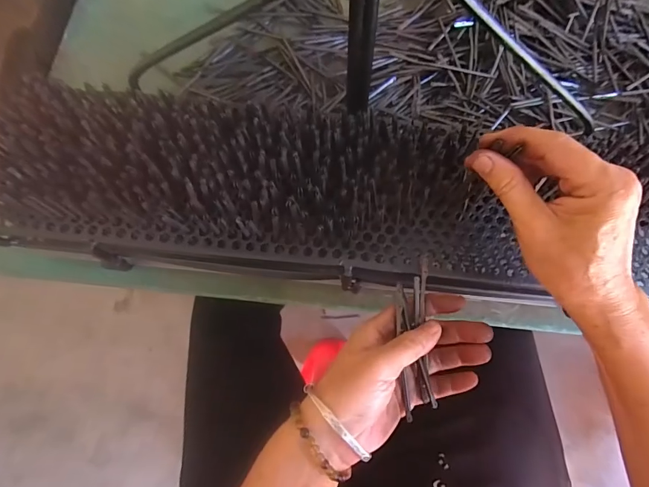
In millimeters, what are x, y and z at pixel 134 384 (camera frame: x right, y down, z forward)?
(-437, 327, 908)

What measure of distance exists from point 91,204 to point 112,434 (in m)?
0.812

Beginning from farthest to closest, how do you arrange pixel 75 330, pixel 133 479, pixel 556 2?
pixel 75 330
pixel 133 479
pixel 556 2

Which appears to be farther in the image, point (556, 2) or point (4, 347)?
point (4, 347)

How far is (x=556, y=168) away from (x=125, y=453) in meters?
1.044

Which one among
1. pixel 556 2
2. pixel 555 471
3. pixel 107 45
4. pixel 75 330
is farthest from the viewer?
pixel 75 330

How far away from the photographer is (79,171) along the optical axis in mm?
299

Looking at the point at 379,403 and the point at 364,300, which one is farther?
the point at 364,300

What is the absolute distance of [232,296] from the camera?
384 millimetres

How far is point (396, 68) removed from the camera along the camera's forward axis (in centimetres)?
43.4

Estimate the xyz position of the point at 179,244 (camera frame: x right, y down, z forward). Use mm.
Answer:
(-117, 0, 313)

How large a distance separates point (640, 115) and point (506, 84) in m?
0.161

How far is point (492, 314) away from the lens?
0.364 m

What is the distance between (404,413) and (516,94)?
37.2 centimetres

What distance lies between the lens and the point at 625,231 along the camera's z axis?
0.192 metres

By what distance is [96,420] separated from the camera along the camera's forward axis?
88.7cm

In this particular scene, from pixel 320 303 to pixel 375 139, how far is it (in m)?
0.172

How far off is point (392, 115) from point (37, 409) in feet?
3.344

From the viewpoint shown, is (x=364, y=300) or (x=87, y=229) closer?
(x=87, y=229)

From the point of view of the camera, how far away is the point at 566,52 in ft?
1.382

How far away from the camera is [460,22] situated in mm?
441

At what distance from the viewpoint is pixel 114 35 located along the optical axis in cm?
48.8

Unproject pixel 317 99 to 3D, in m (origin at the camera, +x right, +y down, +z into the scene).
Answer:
(-0.006, -0.166, 0.428)
